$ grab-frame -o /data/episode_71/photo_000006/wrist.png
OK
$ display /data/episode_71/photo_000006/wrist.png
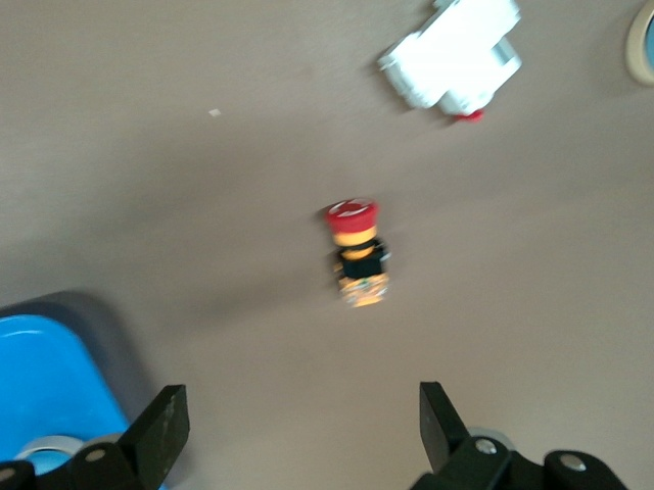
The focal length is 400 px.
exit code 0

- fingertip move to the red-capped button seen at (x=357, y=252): right: 3 cm / up: 4 cm / forward: 13 cm
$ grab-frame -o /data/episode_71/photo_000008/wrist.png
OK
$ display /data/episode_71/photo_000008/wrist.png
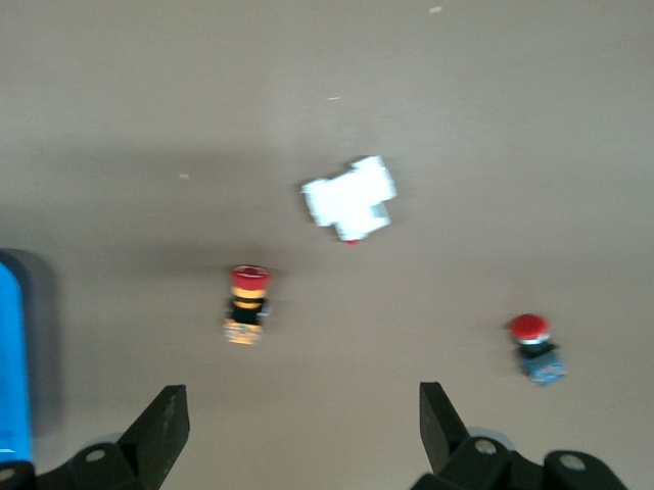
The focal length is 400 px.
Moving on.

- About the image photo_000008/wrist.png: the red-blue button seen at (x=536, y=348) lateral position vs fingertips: right: 25 cm
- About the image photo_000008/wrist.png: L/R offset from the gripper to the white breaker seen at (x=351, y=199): right: 3 cm
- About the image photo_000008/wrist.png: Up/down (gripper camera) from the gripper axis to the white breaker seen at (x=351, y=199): up
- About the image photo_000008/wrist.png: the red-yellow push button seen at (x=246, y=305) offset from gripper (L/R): left: 7 cm
